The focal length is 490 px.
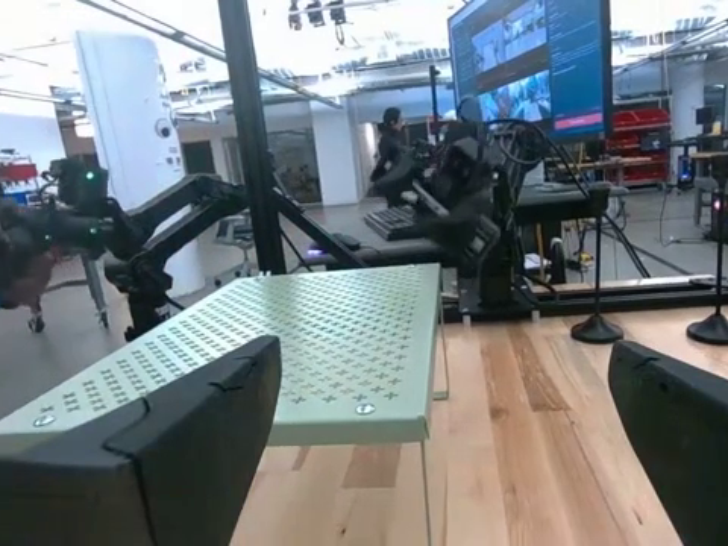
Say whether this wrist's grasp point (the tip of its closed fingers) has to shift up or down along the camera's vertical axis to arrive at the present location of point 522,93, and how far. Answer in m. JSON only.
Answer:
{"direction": "up", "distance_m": 0.456}

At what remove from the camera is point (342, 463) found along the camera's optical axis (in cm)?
45.8

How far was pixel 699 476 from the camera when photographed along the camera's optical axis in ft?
0.248

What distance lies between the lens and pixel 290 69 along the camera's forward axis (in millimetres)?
4860

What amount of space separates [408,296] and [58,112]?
5457 mm

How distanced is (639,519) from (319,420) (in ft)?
0.868

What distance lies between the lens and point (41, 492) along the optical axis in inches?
1.87

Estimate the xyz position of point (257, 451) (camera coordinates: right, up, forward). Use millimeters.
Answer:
(-20, -34, 96)

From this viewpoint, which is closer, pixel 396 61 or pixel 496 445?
pixel 496 445

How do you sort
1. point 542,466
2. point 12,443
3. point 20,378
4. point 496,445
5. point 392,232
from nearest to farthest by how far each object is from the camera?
point 12,443 < point 542,466 < point 496,445 < point 392,232 < point 20,378

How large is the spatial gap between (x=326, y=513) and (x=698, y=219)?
17.506 ft

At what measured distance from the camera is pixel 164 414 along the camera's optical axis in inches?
2.80

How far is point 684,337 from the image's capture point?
620 mm

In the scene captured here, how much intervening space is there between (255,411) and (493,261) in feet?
2.339

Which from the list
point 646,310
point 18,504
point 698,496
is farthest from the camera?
point 646,310

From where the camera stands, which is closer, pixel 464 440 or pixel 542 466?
pixel 542 466

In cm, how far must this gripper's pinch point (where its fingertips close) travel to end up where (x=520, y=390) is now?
47.8

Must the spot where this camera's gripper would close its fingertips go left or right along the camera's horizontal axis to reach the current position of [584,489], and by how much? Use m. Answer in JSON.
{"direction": "right", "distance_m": 0.156}

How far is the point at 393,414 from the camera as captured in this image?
229 millimetres

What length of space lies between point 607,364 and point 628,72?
199.63 inches

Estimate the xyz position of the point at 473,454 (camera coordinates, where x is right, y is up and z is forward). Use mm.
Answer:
(101, -166, 443)

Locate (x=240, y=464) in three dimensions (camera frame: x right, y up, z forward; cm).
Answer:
(-2.2, -3.4, 8.9)

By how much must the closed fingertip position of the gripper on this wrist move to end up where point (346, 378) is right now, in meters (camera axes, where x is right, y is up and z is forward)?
(-0.028, -0.040, 0.167)

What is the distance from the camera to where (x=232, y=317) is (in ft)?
1.384

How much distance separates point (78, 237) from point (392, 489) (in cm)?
60.7

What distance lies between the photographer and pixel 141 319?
0.883 metres

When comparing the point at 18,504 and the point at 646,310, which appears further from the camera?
the point at 646,310
